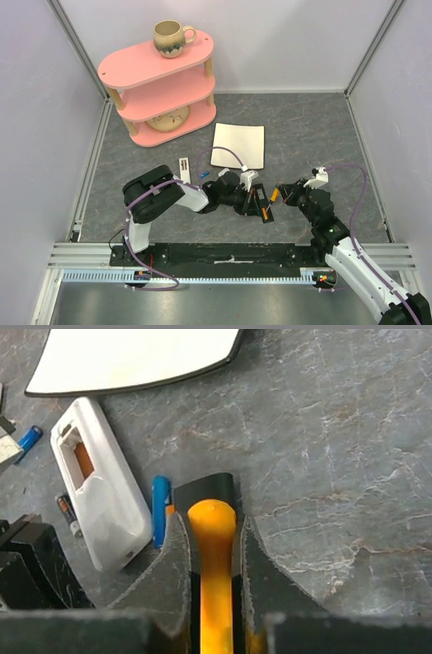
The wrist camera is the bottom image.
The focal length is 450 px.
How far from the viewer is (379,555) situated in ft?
0.629

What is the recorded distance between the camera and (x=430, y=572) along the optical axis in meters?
0.178

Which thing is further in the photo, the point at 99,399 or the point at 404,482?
the point at 99,399

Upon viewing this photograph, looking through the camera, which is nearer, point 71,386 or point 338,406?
point 338,406

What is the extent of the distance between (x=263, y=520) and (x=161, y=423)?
10.4cm

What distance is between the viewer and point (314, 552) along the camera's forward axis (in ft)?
0.688

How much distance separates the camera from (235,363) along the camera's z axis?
264 mm

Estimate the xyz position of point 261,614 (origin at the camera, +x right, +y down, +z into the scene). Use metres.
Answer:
(0.008, 0.022, 0.080)

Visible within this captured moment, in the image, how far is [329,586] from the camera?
202 mm

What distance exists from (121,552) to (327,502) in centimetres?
12.4

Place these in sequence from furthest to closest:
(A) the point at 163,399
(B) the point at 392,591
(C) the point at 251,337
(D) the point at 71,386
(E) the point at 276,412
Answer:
1. (D) the point at 71,386
2. (A) the point at 163,399
3. (C) the point at 251,337
4. (E) the point at 276,412
5. (B) the point at 392,591

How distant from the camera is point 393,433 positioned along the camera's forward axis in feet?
0.649

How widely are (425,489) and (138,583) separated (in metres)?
0.138

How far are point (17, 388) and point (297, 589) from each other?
0.408 metres

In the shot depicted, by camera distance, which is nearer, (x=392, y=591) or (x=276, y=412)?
(x=392, y=591)

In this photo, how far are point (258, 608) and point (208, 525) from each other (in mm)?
53

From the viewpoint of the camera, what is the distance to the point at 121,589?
0.928 ft

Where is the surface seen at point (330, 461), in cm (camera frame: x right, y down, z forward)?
(5.5, -1.4, 21.4)

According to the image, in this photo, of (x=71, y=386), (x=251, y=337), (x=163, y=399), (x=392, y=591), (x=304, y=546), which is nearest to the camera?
(x=392, y=591)

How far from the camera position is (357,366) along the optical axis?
0.215 metres

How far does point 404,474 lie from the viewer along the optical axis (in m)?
0.192

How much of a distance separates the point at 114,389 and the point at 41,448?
0.111m

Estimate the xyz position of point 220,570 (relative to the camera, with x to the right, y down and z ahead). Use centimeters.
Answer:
(0.1, 2.4, 13.8)
